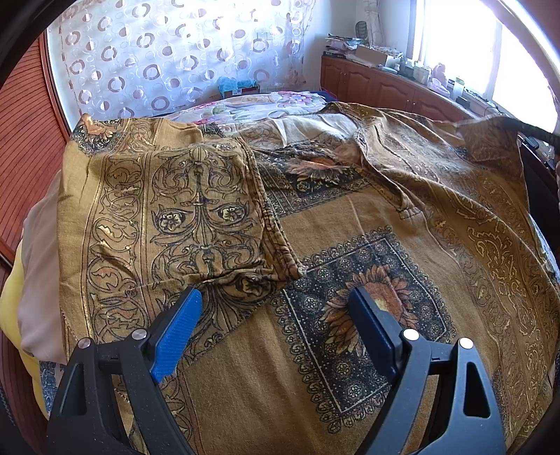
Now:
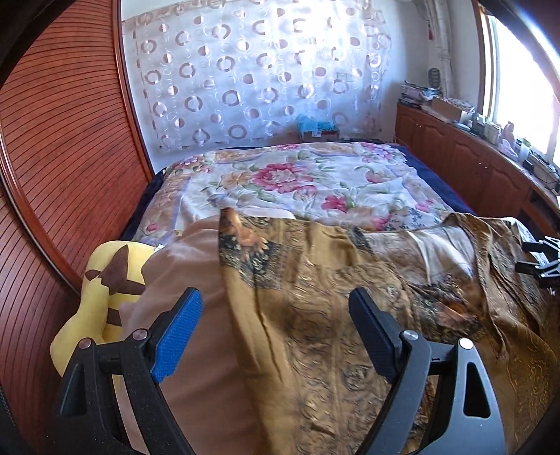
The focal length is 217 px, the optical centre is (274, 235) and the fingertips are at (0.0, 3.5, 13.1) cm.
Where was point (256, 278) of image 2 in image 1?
[94, 152]
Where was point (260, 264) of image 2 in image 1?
[102, 145]
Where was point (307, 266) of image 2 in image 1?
[144, 144]
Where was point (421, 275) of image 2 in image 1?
[275, 143]
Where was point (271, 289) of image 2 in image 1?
[99, 154]
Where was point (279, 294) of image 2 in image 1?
[103, 154]
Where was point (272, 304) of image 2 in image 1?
[96, 161]
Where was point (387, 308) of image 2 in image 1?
[208, 155]
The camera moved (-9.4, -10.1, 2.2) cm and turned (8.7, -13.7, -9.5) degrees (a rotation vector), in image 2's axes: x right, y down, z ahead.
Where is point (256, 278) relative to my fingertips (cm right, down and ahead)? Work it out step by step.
Same point in image 1: (94, 152)
Lens distortion: too large to triangulate
Depth ≈ 14.7 cm
Right of the camera = (x - centre x) · depth / focal length = (256 - 274) · 14.7 / 217 = -1.2 cm
Down from the camera = (y - centre y) · depth / focal length = (278 - 235) · 14.7 / 217 = 2.9 cm
From the fingertips = (right, down, depth) - fingertips = (-1.2, 2.9, 14.7) - (0.0, 3.5, 13.1) = (-1.2, -0.6, 1.6) cm
Between the fingers? no
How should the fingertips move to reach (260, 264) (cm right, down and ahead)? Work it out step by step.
Same point in image 1: (102, 145)
Lens distortion: too large to triangulate
Depth ≈ 15.7 cm
Right of the camera = (x - centre x) · depth / focal length = (260 - 274) · 15.7 / 217 = -1.0 cm
Down from the camera = (y - centre y) · depth / focal length = (264 - 235) · 15.7 / 217 = 2.1 cm
From the fingertips = (right, down, depth) - fingertips = (-1.0, 2.1, 15.7) - (0.0, 3.5, 13.1) = (-1.0, -1.4, 2.6) cm
Between the fingers? no
